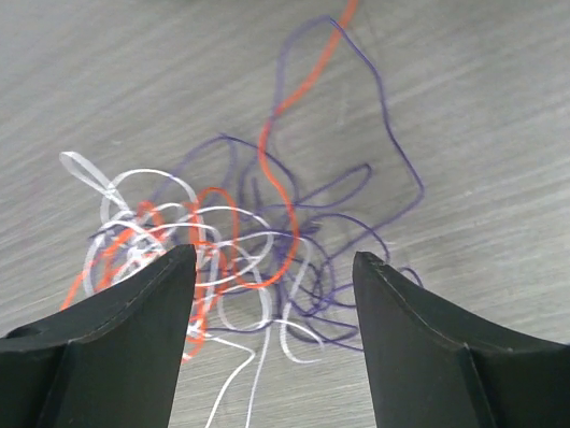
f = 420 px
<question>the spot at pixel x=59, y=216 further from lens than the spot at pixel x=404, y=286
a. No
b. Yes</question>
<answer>b.</answer>
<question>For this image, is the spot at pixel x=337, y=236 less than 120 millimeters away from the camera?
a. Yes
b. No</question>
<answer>b.</answer>
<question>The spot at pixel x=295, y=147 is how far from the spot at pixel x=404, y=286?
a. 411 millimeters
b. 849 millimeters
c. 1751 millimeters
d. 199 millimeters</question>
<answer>d.</answer>
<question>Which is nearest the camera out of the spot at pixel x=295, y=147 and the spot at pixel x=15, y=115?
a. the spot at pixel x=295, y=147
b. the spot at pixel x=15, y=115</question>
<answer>a.</answer>
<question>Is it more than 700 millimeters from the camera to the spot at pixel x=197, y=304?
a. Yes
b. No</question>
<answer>b.</answer>
